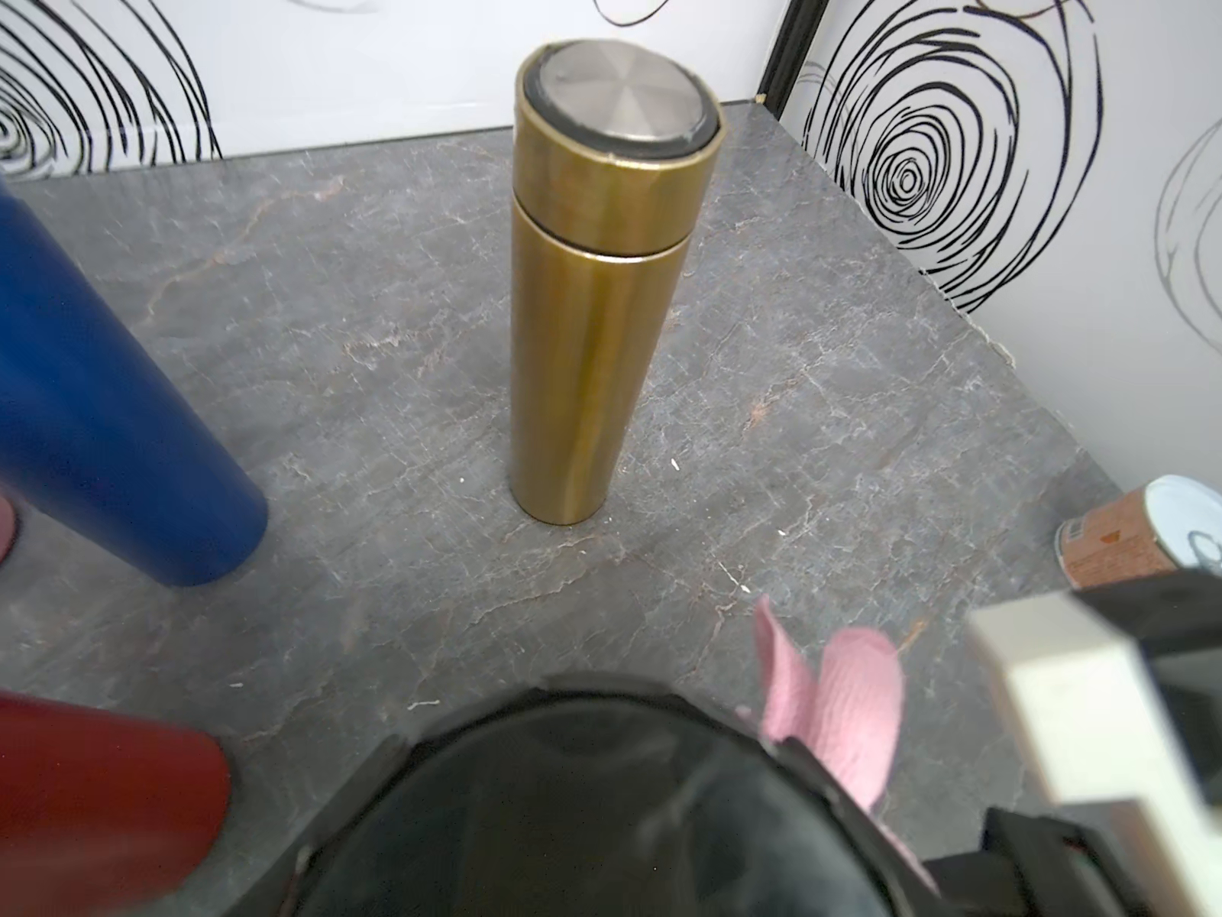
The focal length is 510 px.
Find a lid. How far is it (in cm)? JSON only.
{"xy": [606, 90], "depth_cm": 14.7}
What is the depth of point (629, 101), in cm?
14.6
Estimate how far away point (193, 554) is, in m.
0.251
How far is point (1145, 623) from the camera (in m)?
0.098
